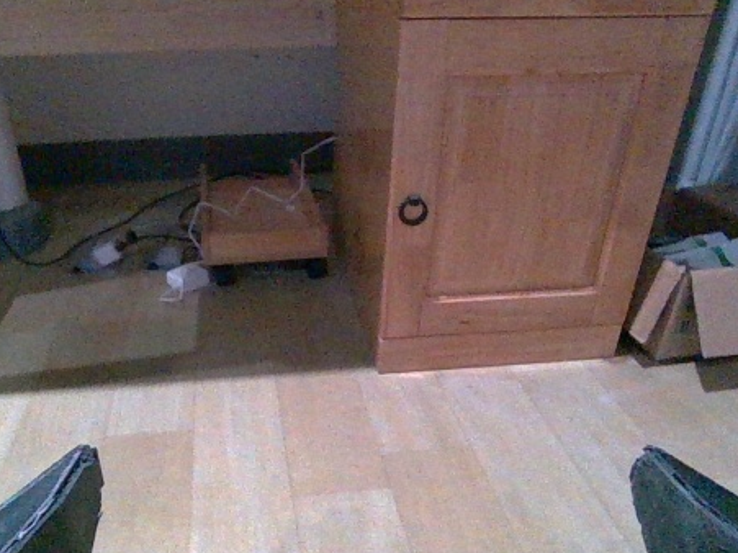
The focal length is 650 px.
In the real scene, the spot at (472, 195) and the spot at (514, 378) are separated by thirty-one centimetres, point to point.
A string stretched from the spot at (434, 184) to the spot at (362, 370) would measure thirty-three centimetres.
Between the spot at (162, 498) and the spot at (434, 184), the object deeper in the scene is the spot at (434, 184).
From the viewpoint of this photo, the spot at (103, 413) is ninety-four centimetres away.
